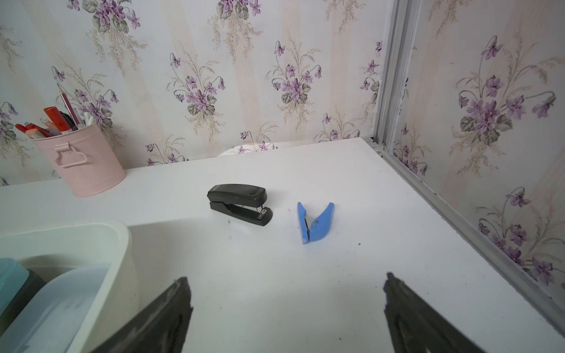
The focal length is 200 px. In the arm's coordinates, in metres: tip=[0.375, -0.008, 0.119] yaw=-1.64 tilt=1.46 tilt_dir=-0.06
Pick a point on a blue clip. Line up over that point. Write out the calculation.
Blue clip: at (317, 223)
Going straight down, the gripper lands: below the picture
Error right in the picture ≈ 0.033 m
Error up in the picture ≈ 0.129 m
Picture right, in the arm's axes = (cos(yaw), sin(yaw)) = (cos(-1.64), sin(-1.64)) = (-0.069, -0.998)
Picture up, in the arm's axes = (-sin(yaw), cos(yaw)) = (0.998, -0.069)
Move = error right × picture right + error up × picture up = 0.033 × (-0.069, -0.998) + 0.129 × (0.998, -0.069) = (0.126, -0.042) m
Target = tip + move = (0.375, -0.008) + (0.126, -0.042) = (0.501, -0.050) m
Distance to move = √(0.126² + (-0.042)²) = 0.133 m
Lined up to begin with (within 0.02 m)? 0.133 ≥ 0.02, so no
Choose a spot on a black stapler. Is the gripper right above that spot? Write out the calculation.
Black stapler: at (239, 203)
Going straight down, the gripper lands: below the picture
Error right in the picture ≈ -0.073 m
Error up in the picture ≈ 0.164 m
Picture right, in the arm's axes = (cos(yaw), sin(yaw)) = (cos(-1.64), sin(-1.64)) = (-0.069, -0.998)
Picture up, in the arm's axes = (-sin(yaw), cos(yaw)) = (0.998, -0.069)
Move = error right × picture right + error up × picture up = -0.073 × (-0.069, -0.998) + 0.164 × (0.998, -0.069) = (0.169, 0.062) m
Target = tip + move = (0.375, -0.008) + (0.169, 0.062) = (0.544, 0.054) m
Distance to move = √(0.169² + 0.062²) = 0.180 m
Lined up (within 0.02 m)? 0.180 ≥ 0.02, so no
